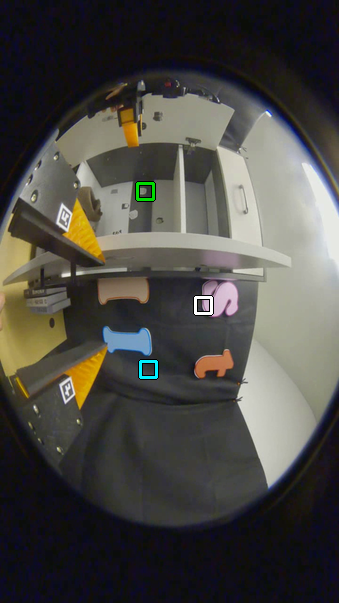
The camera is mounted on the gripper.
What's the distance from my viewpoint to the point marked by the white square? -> I'd estimate 72.5 centimetres.
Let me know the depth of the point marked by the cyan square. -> I'd estimate 75.6 centimetres.
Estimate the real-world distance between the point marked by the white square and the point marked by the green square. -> 65.8 centimetres or so.
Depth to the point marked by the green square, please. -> It's 59.7 centimetres away.
